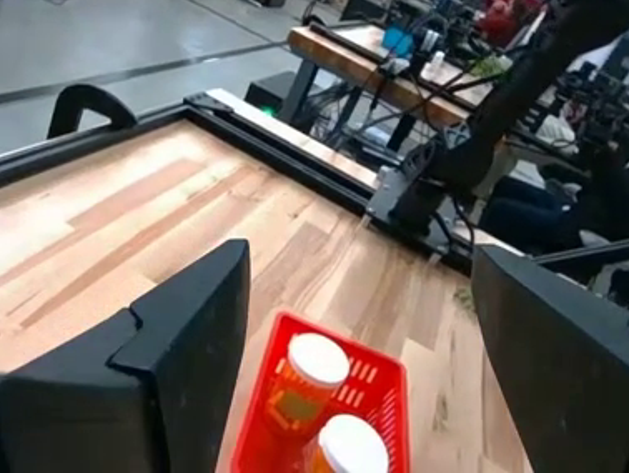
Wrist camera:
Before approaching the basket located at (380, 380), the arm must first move thirty-eight millimetres to the right and two hundred forty-seven millimetres down.
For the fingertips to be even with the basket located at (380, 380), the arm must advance two hundred fifty-seven millimetres.
